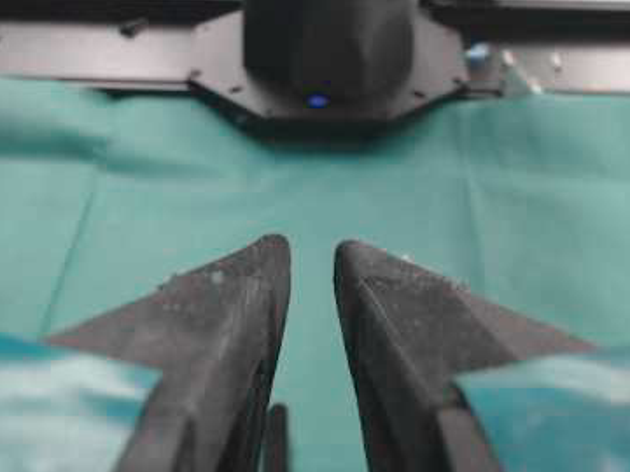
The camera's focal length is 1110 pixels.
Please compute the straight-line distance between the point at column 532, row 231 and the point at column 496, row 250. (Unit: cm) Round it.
around 3cm
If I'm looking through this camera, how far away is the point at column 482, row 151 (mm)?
around 770mm
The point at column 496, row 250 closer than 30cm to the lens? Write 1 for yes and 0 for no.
0
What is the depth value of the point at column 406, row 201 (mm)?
around 711mm
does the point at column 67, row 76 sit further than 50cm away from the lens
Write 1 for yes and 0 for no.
1
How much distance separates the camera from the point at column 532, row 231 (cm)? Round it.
around 69cm
